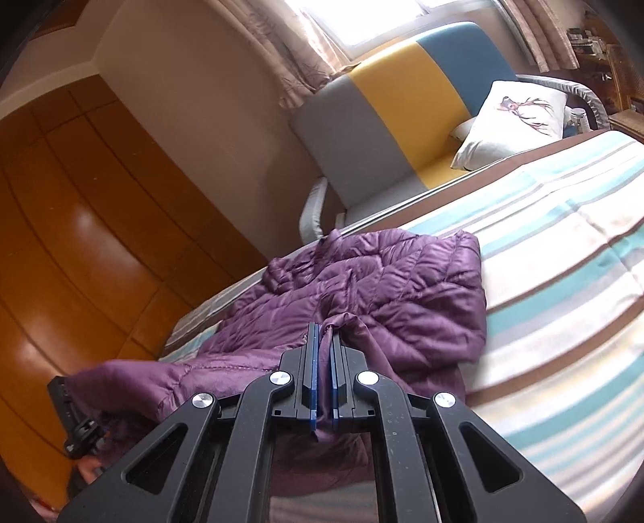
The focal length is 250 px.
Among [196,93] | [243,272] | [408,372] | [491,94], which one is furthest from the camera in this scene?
[243,272]

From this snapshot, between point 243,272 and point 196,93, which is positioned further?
point 243,272

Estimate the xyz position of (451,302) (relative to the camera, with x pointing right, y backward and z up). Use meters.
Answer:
(0.105, -0.184, -0.028)

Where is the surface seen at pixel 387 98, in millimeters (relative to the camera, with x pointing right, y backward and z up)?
(267, -832, 705)

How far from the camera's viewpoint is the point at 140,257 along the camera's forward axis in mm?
1121

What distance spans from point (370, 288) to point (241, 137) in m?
1.474

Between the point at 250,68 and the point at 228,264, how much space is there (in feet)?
4.223

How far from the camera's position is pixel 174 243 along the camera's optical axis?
134.0cm

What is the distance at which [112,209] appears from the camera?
102.2cm

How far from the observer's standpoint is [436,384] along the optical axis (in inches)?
6.29

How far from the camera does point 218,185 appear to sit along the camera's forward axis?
1598 millimetres

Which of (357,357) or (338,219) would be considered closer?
(357,357)

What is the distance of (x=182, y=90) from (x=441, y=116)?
1524 millimetres

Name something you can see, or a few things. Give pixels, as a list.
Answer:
- dark block [65, 398]
- white cushion [519, 121]

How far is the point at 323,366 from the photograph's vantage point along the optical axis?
100mm

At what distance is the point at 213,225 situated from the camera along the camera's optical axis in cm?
164.6

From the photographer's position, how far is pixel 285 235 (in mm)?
1767

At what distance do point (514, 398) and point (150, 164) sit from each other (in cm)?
197.4
